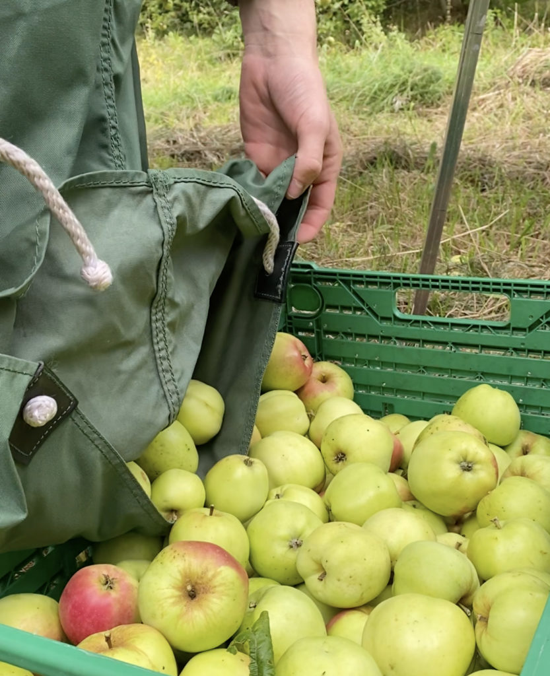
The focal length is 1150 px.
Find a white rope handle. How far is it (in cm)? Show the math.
Pixel: (270, 236)
Edge pixels: (266, 204), (272, 272)
Span in pixels = sqrt((272 - 266)^2 + (272 - 204)^2) = 68 px
Real span ≈ 5.8 cm
Depth = focal length * real span / span in pixels = 1150 * 5.8 / 68 = 98.1 cm
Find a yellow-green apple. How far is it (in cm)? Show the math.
Pixel: (193, 595)
Edge pixels: (174, 542), (214, 647)
Span in pixels = sqrt((214 - 174)^2 + (647 - 542)^2) = 112 px
Real span ≈ 8.0 cm
Depth = focal length * real span / span in pixels = 1150 * 8.0 / 112 = 82.1 cm
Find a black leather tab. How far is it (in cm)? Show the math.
Pixel: (36, 435)
Edge pixels: (18, 461), (55, 378)
Span in pixels = sqrt((55 - 18)^2 + (461 - 378)^2) = 91 px
Real span ≈ 6.0 cm
Depth = focal length * real span / span in pixels = 1150 * 6.0 / 91 = 75.8 cm
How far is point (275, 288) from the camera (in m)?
1.010
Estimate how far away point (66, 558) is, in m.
0.933
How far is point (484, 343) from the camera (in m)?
1.148
